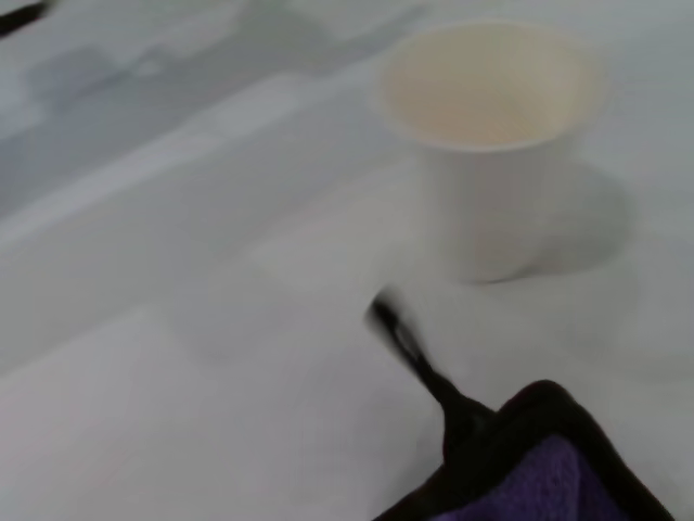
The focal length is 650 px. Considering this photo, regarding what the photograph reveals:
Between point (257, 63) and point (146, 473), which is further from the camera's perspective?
point (257, 63)

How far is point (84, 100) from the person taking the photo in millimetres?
394

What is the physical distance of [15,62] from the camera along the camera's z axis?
16.75 inches

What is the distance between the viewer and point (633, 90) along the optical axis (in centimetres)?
34.8

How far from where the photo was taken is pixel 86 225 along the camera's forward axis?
33.3 centimetres

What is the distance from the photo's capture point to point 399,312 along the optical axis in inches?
11.06

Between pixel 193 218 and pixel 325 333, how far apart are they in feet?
0.320

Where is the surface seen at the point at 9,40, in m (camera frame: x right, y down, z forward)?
(-0.230, -0.148, 0.442)

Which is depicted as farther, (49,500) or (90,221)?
(90,221)

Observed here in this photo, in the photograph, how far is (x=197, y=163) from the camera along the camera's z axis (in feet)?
1.147

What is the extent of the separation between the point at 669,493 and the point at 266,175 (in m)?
0.227

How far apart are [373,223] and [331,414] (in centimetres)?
9.6

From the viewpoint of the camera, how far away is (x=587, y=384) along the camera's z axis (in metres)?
0.254

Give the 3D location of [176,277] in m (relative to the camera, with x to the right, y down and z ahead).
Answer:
(-0.083, 0.007, 0.307)

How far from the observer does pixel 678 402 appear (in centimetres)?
24.7

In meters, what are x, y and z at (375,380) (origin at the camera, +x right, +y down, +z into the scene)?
(0.009, 0.048, 0.264)

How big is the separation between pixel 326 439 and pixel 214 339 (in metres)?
0.069

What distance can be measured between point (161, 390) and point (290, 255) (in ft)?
0.269

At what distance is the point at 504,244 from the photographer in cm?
26.4

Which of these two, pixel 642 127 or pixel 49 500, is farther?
pixel 642 127

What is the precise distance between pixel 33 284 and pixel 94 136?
0.328ft
